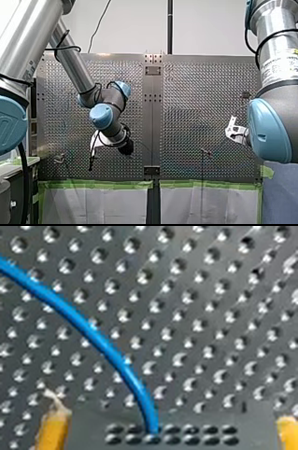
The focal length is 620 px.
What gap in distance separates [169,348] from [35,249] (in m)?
0.095

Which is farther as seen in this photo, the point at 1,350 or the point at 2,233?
the point at 1,350

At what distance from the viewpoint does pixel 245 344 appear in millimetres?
361

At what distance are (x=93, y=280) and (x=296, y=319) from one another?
117mm

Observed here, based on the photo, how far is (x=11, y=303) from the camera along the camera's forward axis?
0.360 m

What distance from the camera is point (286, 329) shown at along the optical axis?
35.2 cm

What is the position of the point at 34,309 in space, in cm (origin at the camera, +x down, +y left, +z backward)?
(-1.7, 6.7, -36.2)

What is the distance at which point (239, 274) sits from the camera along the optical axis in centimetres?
33.8

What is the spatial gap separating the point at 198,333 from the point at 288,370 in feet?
0.194

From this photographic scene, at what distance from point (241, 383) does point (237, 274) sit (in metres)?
0.074

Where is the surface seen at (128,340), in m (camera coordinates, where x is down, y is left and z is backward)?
(0.001, 0.012, -0.365)

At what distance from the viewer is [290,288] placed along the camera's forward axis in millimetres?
340

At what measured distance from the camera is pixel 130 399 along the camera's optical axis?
39.5 cm

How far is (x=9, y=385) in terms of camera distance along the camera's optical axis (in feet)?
1.290

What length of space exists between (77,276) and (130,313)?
3.8 centimetres

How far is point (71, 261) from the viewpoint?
0.349 m

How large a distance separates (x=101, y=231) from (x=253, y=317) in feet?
0.321

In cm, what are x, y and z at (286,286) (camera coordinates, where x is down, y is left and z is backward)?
(-2.8, -7.6, -33.9)

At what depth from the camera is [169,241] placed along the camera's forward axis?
33.1cm

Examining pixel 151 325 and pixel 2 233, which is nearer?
pixel 2 233
